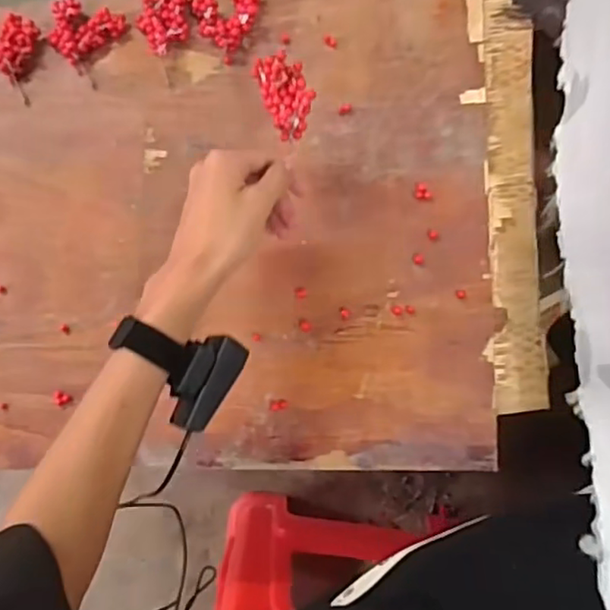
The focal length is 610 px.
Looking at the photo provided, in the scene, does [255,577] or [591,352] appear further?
[255,577]

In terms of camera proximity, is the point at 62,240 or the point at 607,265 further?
the point at 62,240

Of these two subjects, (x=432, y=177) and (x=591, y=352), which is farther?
(x=432, y=177)

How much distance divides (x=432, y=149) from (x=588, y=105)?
0.388 ft

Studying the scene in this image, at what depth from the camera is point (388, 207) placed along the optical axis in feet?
1.81

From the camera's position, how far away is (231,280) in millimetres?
537

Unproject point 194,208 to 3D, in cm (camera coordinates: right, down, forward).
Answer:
(-7.8, -6.7, 42.5)

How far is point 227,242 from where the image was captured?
0.42 meters

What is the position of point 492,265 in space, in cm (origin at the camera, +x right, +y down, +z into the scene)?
(15.9, -3.3, 54.8)

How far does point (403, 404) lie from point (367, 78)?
0.953 feet

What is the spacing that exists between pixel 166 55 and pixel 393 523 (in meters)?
0.77

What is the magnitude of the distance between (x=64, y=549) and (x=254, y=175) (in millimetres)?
287

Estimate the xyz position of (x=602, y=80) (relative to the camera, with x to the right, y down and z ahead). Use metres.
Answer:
(0.212, -0.161, 0.478)

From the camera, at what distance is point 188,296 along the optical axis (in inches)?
16.00

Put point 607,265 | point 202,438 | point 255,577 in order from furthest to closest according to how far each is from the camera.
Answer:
point 255,577
point 202,438
point 607,265

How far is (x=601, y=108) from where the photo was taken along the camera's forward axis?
0.48 metres

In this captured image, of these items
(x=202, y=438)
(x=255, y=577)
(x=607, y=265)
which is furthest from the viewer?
(x=255, y=577)

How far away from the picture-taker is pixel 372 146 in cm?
55.7

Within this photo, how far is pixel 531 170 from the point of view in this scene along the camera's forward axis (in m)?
0.56

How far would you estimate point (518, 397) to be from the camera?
0.54m

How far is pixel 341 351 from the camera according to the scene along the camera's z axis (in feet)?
1.76

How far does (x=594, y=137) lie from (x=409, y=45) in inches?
7.20

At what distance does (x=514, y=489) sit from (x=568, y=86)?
0.64m
